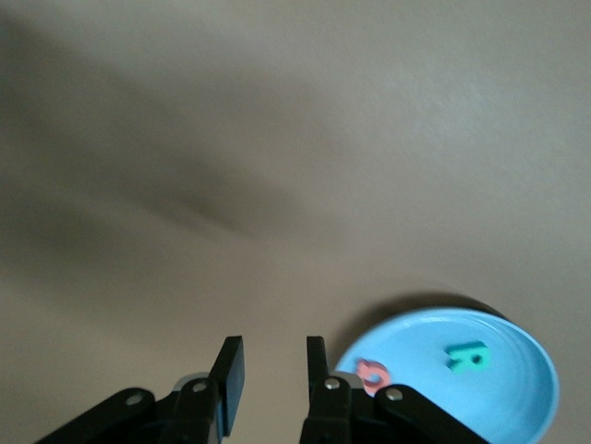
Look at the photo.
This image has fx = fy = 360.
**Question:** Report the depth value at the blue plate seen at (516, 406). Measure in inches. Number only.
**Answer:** 13.1

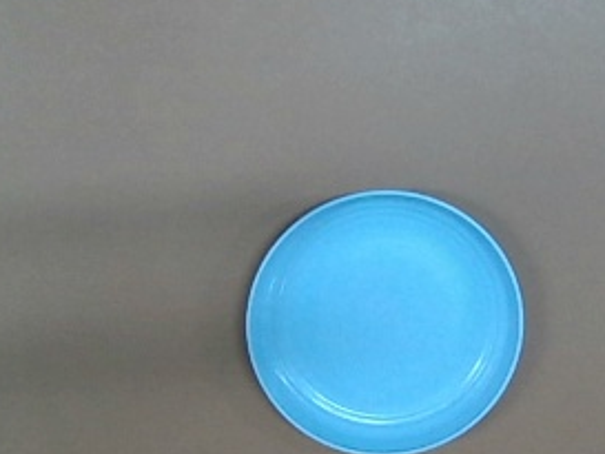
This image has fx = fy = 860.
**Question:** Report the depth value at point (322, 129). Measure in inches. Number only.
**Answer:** 24.0

